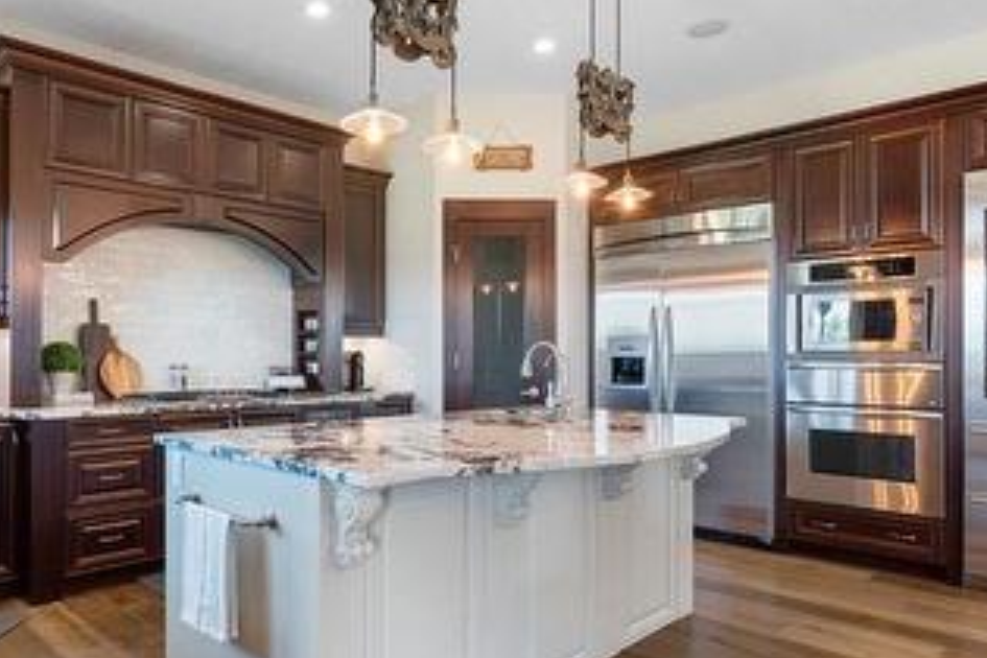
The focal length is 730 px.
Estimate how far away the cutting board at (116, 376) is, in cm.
412.5
